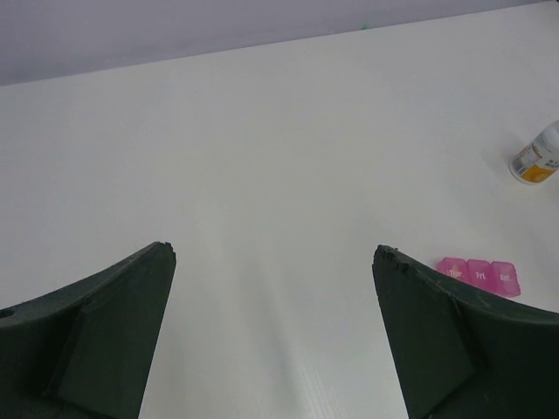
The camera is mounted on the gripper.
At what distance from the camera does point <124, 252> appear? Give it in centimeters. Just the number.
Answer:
40.4
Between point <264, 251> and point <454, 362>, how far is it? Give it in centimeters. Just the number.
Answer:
33.7
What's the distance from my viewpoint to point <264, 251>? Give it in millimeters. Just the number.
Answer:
413
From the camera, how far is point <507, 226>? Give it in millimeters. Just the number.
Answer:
447
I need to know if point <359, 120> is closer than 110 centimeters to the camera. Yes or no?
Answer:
Yes
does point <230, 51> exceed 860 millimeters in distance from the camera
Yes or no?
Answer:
No
